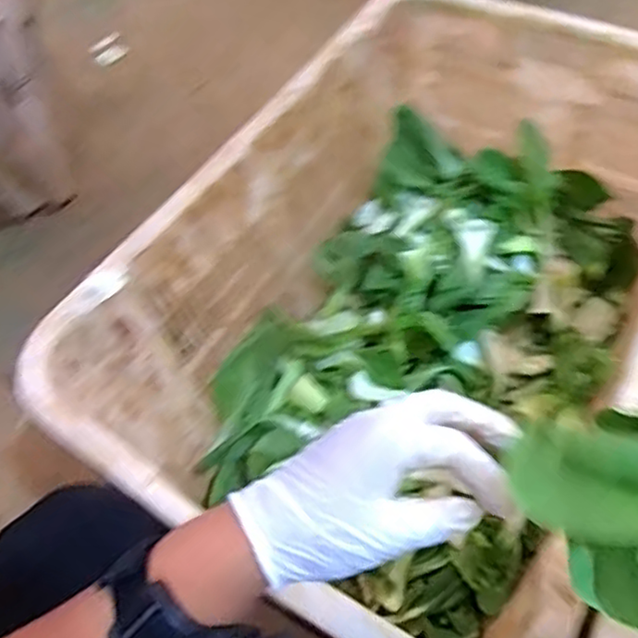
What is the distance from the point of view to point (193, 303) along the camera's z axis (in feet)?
2.367

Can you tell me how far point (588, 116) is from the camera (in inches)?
31.19

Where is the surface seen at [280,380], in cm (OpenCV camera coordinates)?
(-4.7, 7.5, 85.8)

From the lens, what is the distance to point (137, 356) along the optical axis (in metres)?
0.665

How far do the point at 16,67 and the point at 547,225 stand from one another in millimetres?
763

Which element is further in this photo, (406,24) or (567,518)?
(406,24)

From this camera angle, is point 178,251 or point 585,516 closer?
point 585,516

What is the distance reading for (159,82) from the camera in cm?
131.2

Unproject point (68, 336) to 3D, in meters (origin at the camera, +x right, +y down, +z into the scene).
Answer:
(-0.213, 0.012, 0.586)

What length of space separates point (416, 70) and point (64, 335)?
56.8 cm

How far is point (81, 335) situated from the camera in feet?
1.950

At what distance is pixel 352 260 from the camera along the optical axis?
0.890 m

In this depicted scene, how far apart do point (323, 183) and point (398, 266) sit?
14.7 cm

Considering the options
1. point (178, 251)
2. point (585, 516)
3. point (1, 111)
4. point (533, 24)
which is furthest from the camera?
point (1, 111)

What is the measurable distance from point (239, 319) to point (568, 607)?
1.653 ft

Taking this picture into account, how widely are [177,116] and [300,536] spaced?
43.52 inches

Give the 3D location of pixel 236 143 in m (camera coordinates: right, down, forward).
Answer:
(-0.086, -0.185, 0.676)

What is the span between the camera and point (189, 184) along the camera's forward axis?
64.4 cm

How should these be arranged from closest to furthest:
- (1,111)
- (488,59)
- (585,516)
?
1. (585,516)
2. (488,59)
3. (1,111)

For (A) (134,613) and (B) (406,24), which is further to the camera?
(B) (406,24)

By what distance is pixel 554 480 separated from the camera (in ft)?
1.020

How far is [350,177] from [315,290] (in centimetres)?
16.5

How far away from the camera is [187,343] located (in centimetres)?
74.3
